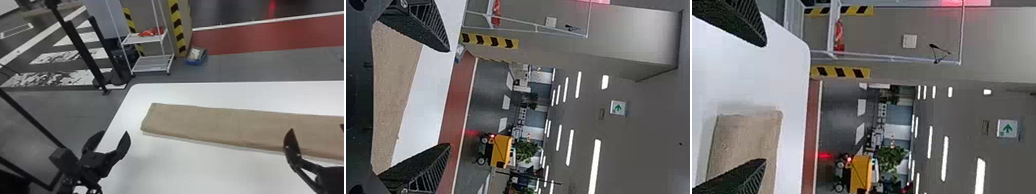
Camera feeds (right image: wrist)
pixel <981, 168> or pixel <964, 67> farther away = pixel <981, 168>
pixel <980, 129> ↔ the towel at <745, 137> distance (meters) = 4.45
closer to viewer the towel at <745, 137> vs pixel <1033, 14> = towel at <745, 137>
